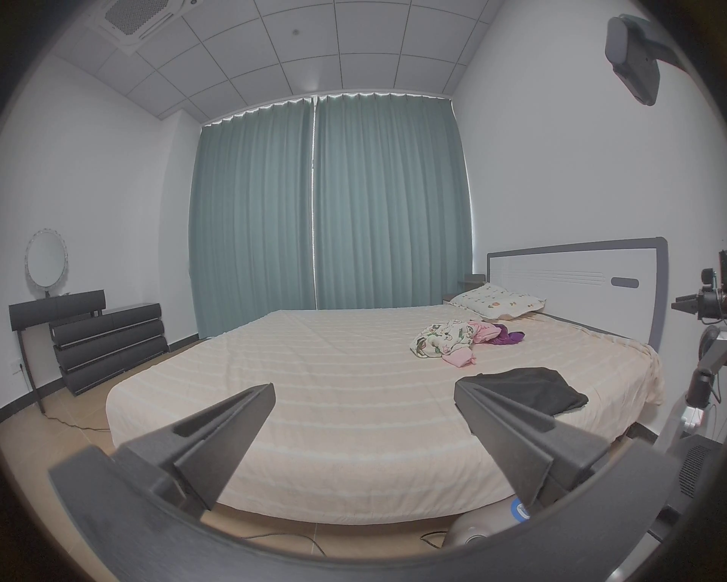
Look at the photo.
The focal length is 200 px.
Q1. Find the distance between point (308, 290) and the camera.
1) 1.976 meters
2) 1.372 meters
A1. 1

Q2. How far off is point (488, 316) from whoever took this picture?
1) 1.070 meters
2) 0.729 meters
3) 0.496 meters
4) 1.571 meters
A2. 1

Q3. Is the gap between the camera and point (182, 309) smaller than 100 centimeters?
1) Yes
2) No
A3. 2

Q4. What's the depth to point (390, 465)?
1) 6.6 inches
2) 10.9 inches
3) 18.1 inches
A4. 2

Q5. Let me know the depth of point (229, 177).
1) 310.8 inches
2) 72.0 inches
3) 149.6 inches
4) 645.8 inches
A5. 2

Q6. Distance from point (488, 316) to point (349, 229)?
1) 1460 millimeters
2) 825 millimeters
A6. 1

